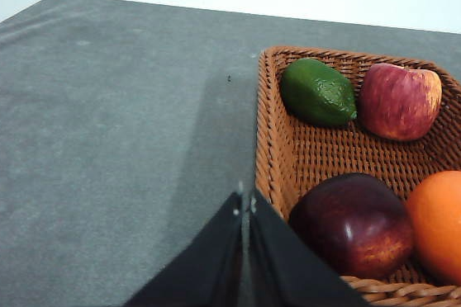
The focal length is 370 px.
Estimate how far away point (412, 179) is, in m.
0.321
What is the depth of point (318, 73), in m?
0.360
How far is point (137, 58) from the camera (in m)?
0.500
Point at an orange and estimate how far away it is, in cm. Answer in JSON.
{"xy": [454, 207], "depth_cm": 21.4}
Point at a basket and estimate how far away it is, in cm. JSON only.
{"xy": [298, 155], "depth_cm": 33.2}
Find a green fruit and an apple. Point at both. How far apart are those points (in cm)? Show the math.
Green fruit: pixel (316, 93), depth ≈ 35.0 cm
Apple: pixel (351, 219), depth ≈ 19.8 cm
Gap across the image ≈ 7.4 cm
Depth gap = 35.0 - 19.8 = 15.2 cm
Total distance = √(gap across the image² + depth gap²) = √(7.4² + 15.2²) = 16.9 cm
